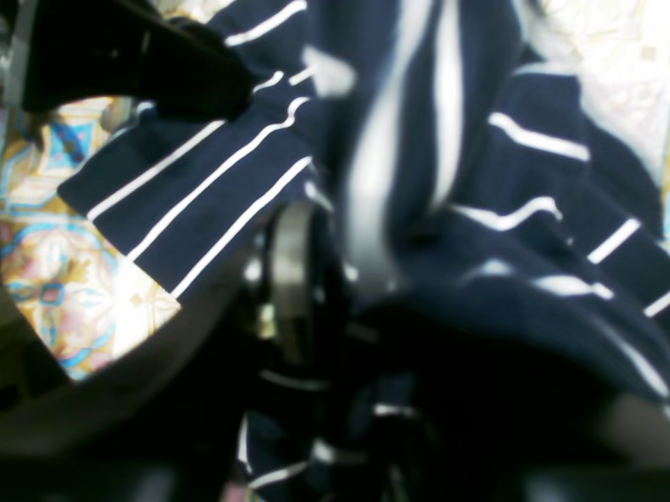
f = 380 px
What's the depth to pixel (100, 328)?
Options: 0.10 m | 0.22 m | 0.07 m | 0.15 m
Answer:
0.22 m
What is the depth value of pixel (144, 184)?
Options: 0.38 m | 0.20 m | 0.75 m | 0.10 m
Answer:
0.20 m
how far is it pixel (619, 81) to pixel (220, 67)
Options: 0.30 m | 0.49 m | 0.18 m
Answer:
0.18 m
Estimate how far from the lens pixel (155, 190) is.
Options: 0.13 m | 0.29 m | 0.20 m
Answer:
0.20 m
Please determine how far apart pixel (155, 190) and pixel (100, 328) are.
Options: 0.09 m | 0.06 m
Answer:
0.09 m
